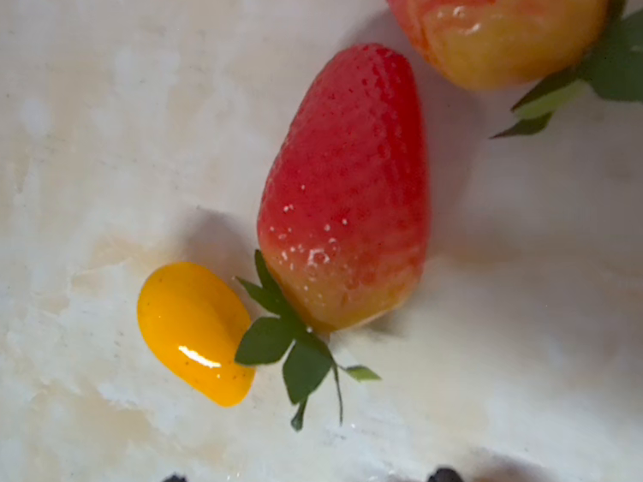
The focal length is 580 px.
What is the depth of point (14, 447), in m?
0.214
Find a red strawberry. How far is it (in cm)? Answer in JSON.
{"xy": [343, 223], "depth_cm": 12.3}
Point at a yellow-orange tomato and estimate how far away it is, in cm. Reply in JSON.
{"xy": [189, 309], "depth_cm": 15.1}
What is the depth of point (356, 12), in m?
0.151
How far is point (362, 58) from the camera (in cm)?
13.5
